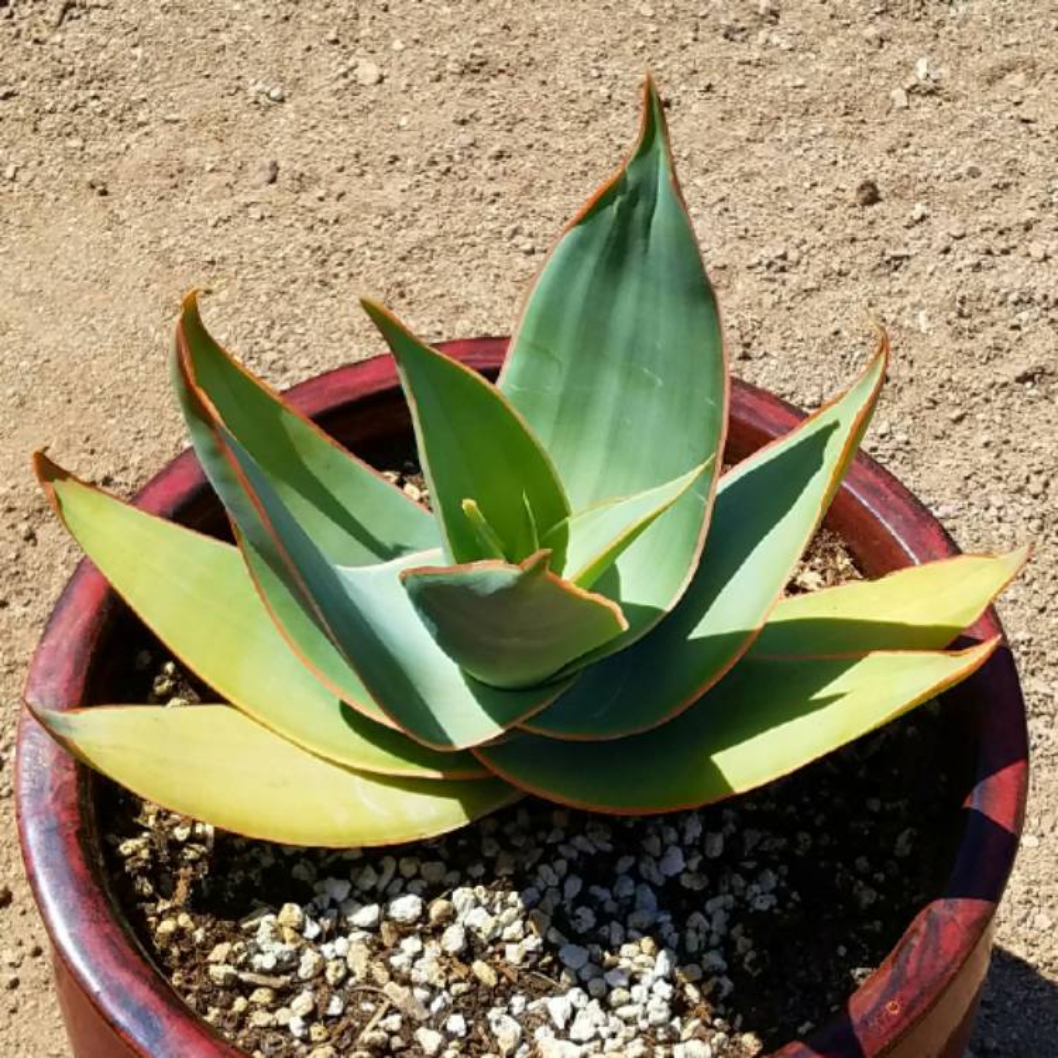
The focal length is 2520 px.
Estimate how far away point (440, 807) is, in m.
0.873
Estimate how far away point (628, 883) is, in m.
0.930
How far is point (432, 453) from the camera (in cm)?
84.9
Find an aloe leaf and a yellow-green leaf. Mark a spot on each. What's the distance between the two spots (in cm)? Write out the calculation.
Aloe leaf: at (629, 367), depth ~ 88.0 cm
Yellow-green leaf: at (734, 732), depth ~ 85.0 cm
Gap in the image plane ~ 13.0 cm
Depth gap = 88.0 - 85.0 = 3.0 cm
Total distance = sqrt(gap in the image plane**2 + depth gap**2) = sqrt(13.0**2 + 3.0**2) = 13.3 cm
